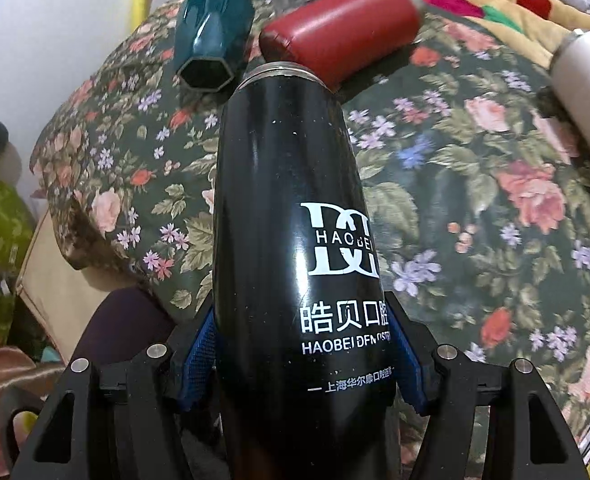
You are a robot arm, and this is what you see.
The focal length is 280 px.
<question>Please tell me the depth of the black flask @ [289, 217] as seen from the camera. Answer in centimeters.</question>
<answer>about 8.4 centimeters</answer>
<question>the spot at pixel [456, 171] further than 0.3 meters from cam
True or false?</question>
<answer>false</answer>
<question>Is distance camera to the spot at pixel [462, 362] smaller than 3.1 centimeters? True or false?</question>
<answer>false</answer>
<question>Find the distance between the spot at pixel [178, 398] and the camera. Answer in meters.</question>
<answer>about 0.061 meters</answer>
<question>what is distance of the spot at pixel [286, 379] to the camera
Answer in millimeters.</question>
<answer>about 69 millimeters</answer>
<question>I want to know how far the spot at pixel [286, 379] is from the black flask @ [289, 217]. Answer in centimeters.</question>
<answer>about 4.7 centimeters</answer>
